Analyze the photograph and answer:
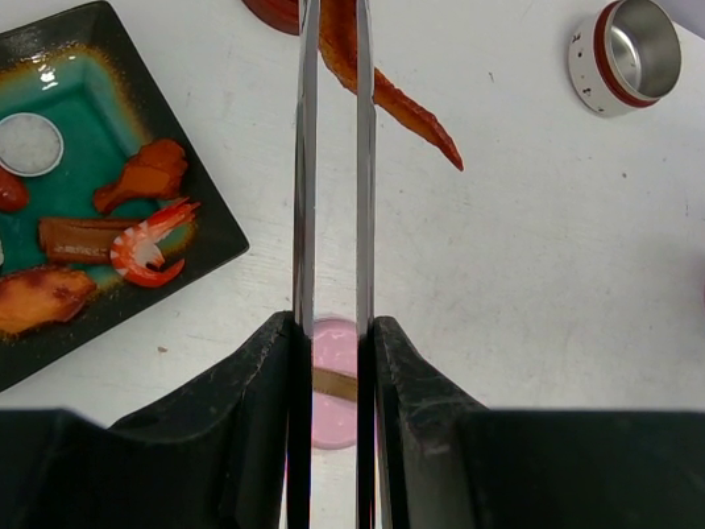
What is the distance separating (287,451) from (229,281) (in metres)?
0.312

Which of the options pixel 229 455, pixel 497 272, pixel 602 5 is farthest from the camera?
pixel 602 5

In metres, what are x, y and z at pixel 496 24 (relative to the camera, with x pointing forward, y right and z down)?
(0.537, 0.150, -0.250)

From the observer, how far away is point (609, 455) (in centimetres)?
3.2

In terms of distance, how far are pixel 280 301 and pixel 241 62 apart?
20.2 cm

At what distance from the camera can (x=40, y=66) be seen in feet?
1.176

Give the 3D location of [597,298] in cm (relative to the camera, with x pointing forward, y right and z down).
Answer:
(57.2, 27.3, 3.8)

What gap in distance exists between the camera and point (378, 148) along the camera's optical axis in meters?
0.477

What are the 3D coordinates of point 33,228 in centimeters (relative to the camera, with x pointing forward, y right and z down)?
(35.5, -22.0, -2.5)

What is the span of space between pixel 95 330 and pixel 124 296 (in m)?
0.030

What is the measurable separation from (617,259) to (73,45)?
0.568m

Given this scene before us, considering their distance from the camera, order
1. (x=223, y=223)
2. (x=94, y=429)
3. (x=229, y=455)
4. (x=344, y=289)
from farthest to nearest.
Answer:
(x=344, y=289) > (x=223, y=223) > (x=229, y=455) > (x=94, y=429)

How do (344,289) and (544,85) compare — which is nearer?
(344,289)

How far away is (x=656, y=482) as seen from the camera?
31 millimetres

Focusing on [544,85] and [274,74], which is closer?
[274,74]

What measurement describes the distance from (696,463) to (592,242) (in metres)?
0.596

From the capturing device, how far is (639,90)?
0.576 metres

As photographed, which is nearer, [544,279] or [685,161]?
[544,279]

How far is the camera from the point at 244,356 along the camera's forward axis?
0.358 feet

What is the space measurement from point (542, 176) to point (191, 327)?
1.269ft

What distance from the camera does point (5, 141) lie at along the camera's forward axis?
0.337 m

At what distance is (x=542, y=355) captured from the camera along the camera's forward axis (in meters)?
0.538

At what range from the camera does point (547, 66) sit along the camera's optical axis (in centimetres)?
56.2
